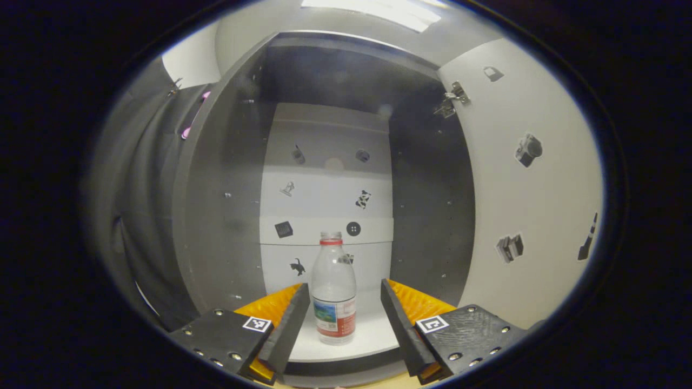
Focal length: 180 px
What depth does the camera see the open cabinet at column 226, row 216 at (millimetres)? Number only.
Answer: 179
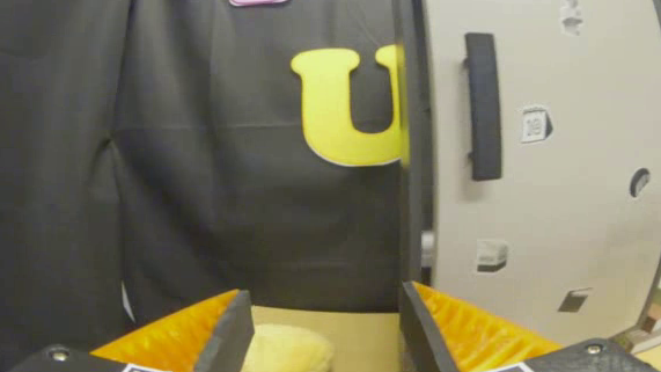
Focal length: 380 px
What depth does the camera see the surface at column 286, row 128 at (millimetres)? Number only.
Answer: 852
